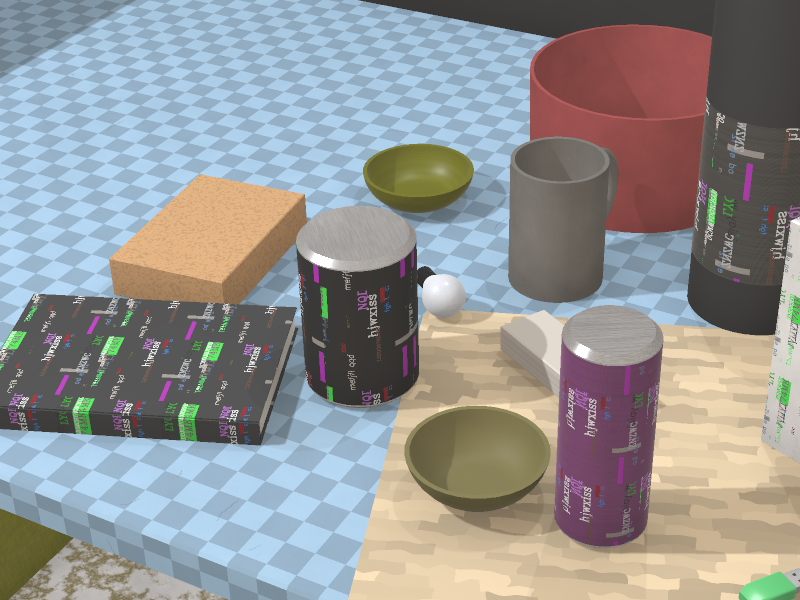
**The bulb at (441, 293) and the spot at pixel (538, 203): distance, in cm? No need to be exact. Leave out the unit.**
9

**Hey, which is nearer the camera, the mug at (559, 217) or the plug at (773, 587)?**
plug

**Using depth, how far is the spot at pixel (608, 50) from the mug at (559, 217), in cm? No need to be exact. Leave out the unit.**
26

